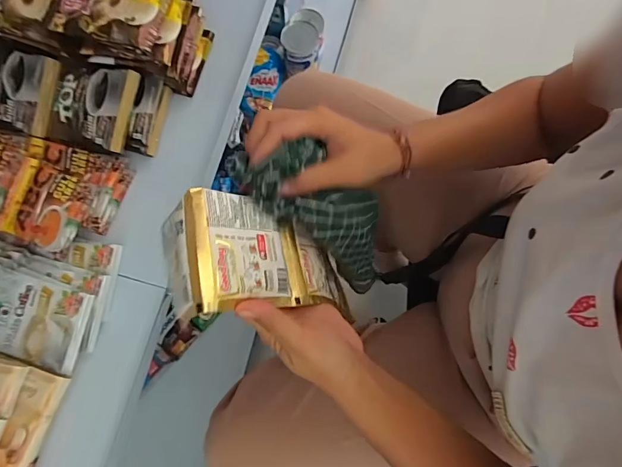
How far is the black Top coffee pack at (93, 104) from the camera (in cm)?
43.1
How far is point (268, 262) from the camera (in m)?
0.290
